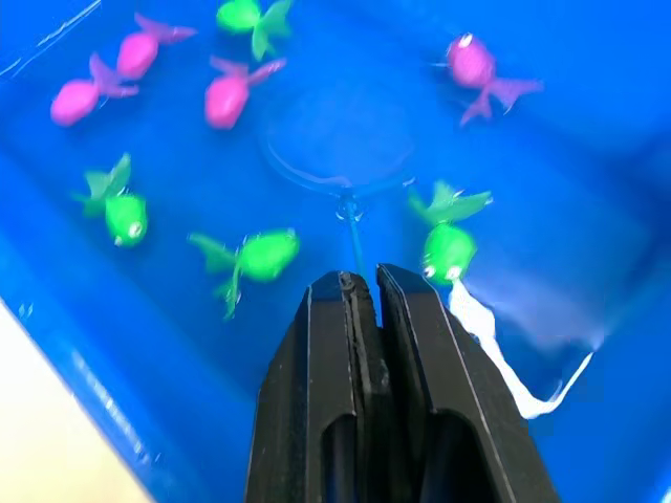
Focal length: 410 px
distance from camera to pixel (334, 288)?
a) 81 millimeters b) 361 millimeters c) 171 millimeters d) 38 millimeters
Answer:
a)
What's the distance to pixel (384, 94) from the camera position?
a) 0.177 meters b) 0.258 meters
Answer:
a)
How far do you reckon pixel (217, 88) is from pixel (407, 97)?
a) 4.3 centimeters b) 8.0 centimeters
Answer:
b)
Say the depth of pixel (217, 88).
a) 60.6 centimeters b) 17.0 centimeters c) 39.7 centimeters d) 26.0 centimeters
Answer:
b)
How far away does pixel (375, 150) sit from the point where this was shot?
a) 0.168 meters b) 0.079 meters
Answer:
a)
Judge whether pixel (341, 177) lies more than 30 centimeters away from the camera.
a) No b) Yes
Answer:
a)
